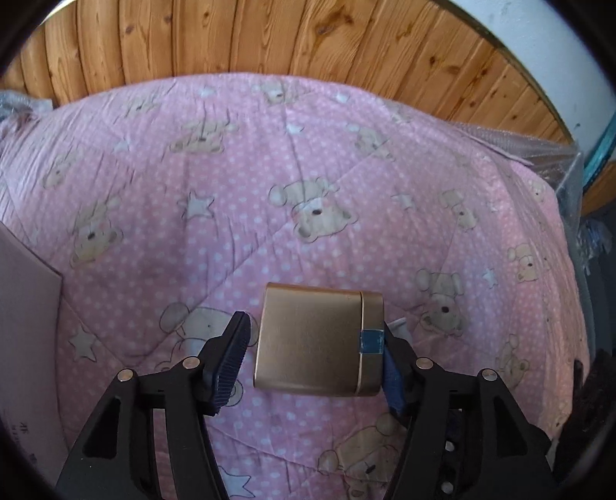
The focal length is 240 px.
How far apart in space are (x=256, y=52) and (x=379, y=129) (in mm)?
208

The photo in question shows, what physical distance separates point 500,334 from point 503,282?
2.51 inches

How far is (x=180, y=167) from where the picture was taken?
0.548ft

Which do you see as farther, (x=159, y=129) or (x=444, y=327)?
(x=159, y=129)

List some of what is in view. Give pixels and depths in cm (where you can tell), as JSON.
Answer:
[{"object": "pink bear-print quilt", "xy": [231, 239], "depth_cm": 15.0}, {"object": "purple box", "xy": [27, 327]}]

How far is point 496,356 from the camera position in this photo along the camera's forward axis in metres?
0.153

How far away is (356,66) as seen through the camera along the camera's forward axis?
27.1cm

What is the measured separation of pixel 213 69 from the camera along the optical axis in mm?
252

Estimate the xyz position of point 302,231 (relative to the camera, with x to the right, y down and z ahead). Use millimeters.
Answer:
(-1, -16, 165)

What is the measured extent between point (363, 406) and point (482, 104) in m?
0.534

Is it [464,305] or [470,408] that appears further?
[464,305]

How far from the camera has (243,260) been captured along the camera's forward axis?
0.146 m

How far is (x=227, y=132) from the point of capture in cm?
19.6

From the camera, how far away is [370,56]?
0.254 metres

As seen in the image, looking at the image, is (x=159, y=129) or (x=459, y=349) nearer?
(x=459, y=349)

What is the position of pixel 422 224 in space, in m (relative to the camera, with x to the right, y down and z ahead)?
(0.108, -0.028, 0.197)

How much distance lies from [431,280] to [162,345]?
195mm

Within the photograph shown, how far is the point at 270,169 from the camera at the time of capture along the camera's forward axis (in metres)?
0.184
